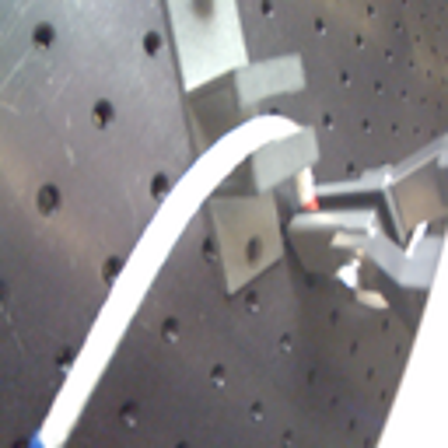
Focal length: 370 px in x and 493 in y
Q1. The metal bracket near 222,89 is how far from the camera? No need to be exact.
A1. about 0.10 metres

